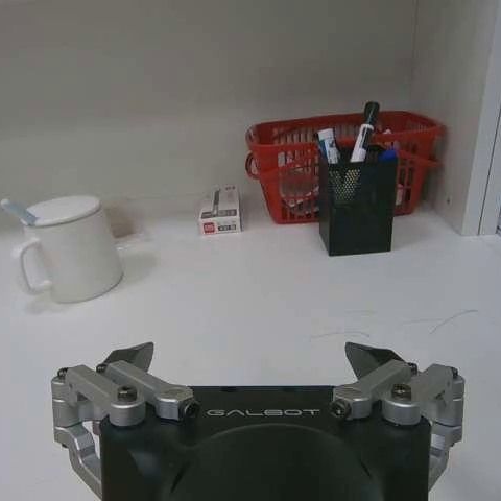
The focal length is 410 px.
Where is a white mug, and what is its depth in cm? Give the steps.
Pixel: (71, 248)
Endpoints: (53, 198), (77, 302)
Size in the image = √((77 - 53)² + (302 - 198)²) = 107 px
True size ≈ 12.0 cm
Depth = focal length × true size / size in the image = 410 × 12.0 / 107 = 46.0 cm
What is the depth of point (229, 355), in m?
0.35
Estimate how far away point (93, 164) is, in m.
0.73
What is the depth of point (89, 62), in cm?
65.7
